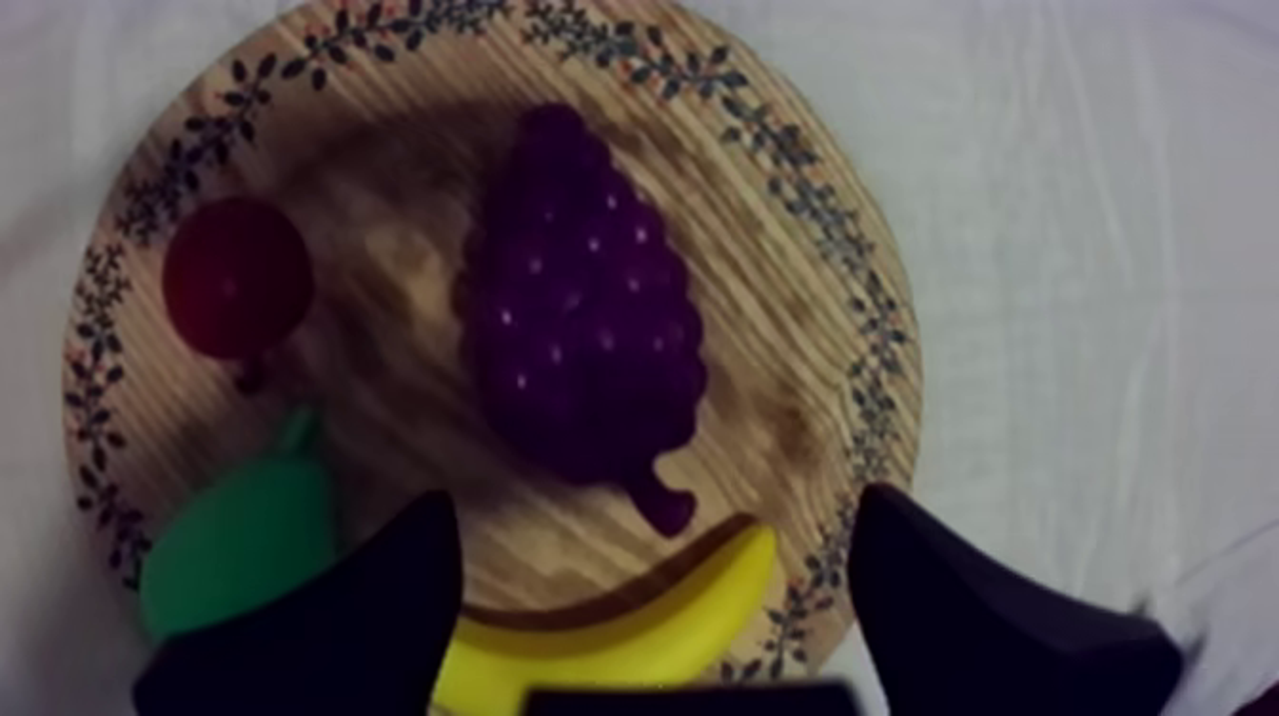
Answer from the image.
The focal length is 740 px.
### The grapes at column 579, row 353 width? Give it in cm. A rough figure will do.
7

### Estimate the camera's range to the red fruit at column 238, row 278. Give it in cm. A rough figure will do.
19

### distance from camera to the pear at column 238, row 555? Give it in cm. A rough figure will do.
19

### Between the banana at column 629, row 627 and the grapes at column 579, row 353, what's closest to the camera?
grapes

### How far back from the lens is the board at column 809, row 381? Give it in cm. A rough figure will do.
27

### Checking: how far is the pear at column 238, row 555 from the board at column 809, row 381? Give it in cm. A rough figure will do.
21

